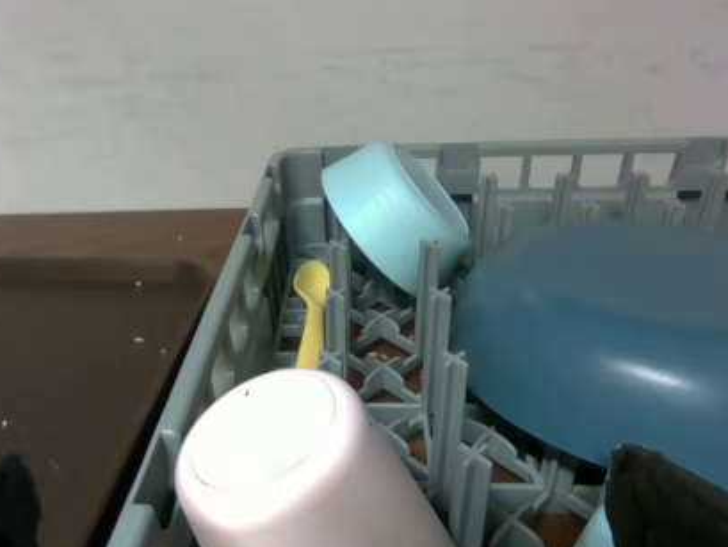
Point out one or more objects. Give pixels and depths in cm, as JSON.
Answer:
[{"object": "pink cup", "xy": [299, 487], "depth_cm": 13.8}]

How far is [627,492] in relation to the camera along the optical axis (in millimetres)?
95

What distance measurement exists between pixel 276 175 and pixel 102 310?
0.175 metres

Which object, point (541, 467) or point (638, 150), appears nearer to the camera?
point (541, 467)

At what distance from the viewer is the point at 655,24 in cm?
54.2

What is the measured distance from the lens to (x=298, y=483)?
13.9 centimetres

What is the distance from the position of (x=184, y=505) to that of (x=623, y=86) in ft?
1.843

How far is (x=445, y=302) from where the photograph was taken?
11.17 inches

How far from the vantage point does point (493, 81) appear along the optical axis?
562 millimetres

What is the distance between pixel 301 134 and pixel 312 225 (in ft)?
0.437

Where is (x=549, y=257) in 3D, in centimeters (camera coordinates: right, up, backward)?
(9.3, 0.8, -30.2)

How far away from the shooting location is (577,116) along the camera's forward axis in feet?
1.903

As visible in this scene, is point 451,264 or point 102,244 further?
point 102,244

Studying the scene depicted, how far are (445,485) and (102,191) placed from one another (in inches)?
19.78

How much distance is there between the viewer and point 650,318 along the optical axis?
0.246 meters

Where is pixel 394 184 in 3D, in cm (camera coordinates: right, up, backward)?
(1.8, 5.5, -36.4)

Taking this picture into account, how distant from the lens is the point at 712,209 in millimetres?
475

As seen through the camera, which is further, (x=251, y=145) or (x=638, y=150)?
(x=251, y=145)
